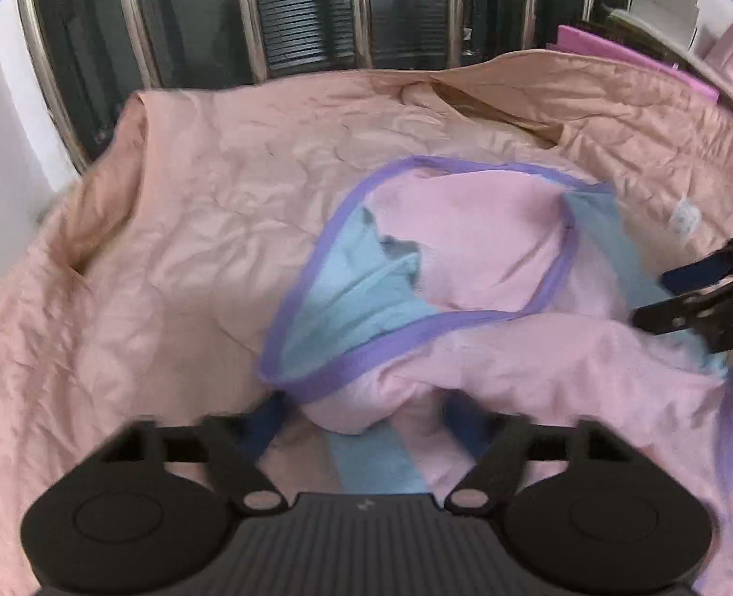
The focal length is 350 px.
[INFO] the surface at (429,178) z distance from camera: 27.0 centimeters.
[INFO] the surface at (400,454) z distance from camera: 13.7 centimeters.
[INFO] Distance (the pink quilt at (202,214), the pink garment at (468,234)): 20.4 centimeters.
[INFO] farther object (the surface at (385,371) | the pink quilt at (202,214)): The pink quilt at (202,214).
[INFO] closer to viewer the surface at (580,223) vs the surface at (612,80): The surface at (580,223).
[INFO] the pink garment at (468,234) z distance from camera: 22.6 centimeters.
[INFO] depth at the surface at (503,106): 35.1 centimeters.
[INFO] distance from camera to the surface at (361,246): 21.8 centimeters.
